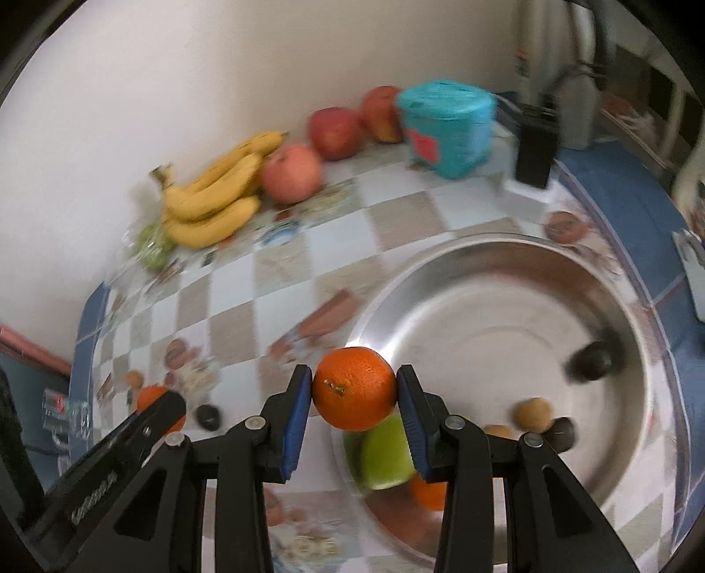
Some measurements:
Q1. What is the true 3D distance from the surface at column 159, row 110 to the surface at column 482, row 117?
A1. Straight line: 438 millimeters.

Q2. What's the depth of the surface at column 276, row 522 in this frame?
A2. That's 164 millimeters.

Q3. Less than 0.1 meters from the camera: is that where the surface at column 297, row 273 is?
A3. nope

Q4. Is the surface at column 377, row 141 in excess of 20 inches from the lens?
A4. nope

